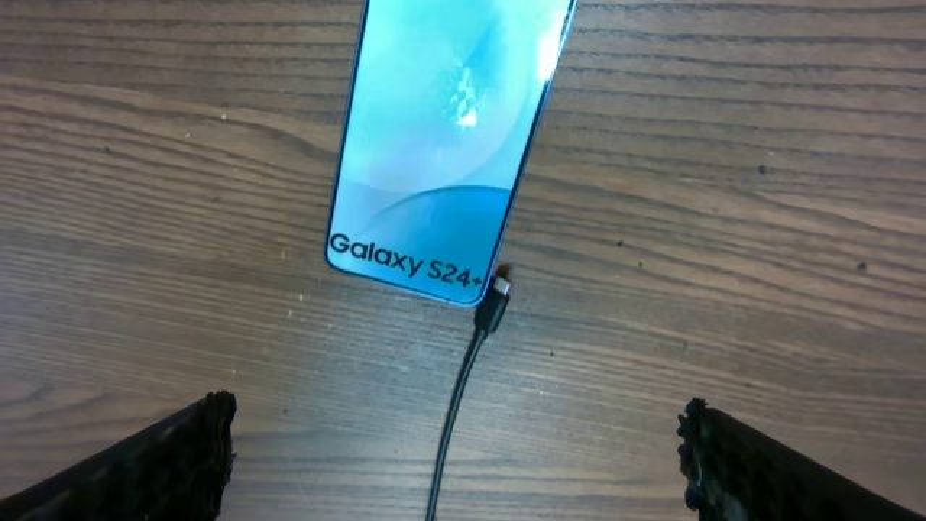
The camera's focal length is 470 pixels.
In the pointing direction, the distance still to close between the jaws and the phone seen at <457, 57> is 12.3 cm.
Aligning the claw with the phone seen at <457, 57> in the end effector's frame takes 0.2 cm to the left and 6.3 cm up.
